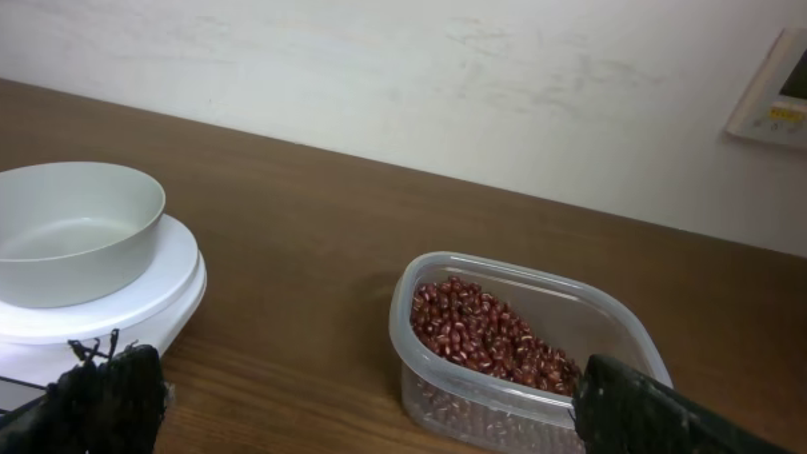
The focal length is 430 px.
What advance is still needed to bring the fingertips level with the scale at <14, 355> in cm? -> 11.5 cm
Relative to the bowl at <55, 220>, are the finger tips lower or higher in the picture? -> lower
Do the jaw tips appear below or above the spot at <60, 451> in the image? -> above
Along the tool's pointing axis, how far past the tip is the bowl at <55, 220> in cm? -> 21.2 cm
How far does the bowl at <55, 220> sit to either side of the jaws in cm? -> left 23.8 cm
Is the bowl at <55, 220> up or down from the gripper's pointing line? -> down
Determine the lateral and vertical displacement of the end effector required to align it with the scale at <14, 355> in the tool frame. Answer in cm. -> left 20.7 cm; down 10.4 cm
